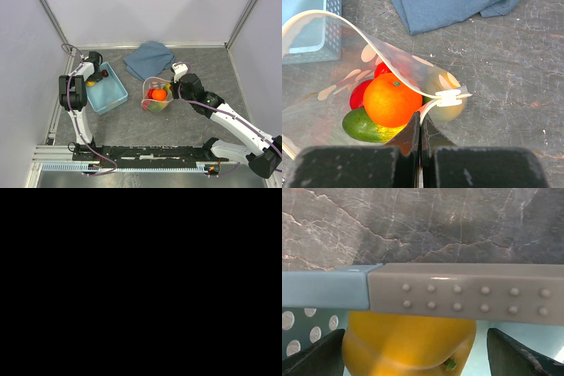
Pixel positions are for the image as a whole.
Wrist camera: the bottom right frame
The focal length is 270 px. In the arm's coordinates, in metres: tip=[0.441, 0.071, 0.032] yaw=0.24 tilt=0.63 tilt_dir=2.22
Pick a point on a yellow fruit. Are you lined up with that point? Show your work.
Yellow fruit: at (402, 365)
Where the gripper would land if it went straight down: (415, 334)
Offset right in the picture ≈ 0.008 m (measured parallel to the ground, though from here the point appears left of the landing spot)
Offset up in the picture ≈ 0.007 m (measured parallel to the ground, though from here the point appears below the landing spot)
Picture right, in the arm's axes = (cos(yaw), sin(yaw)) = (cos(0.24), sin(0.24)) = (0.971, 0.238)
Picture up, in the arm's axes = (-sin(yaw), cos(yaw)) = (-0.238, 0.971)
Move = offset right × picture right + offset up × picture up = 0.008 × (0.971, 0.238) + 0.007 × (-0.238, 0.971) = (0.006, 0.009) m
Goal = tip + move = (0.441, 0.071) + (0.006, 0.009) = (0.447, 0.080) m
Distance to move = √(0.006² + 0.009²) = 0.011 m
Lined up (within 0.02 m)? 0.011 < 0.02, so yes
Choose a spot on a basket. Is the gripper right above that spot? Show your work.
Basket: at (286, 289)
Where the gripper would land if it went straight down: (415, 334)
Offset right in the picture ≈ -0.017 m
Offset up in the picture ≈ 0.044 m
Picture right, in the arm's axes = (cos(yaw), sin(yaw)) = (cos(0.24), sin(0.24)) = (0.971, 0.238)
Picture up, in the arm's axes = (-sin(yaw), cos(yaw)) = (-0.238, 0.971)
Move = offset right × picture right + offset up × picture up = -0.017 × (0.971, 0.238) + 0.044 × (-0.238, 0.971) = (-0.027, 0.039) m
Goal = tip + move = (0.441, 0.071) + (-0.027, 0.039) = (0.414, 0.110) m
Distance to move = √((-0.027)² + 0.039²) = 0.047 m
Lined up (within 0.02 m)? 0.047 ≥ 0.02, so no
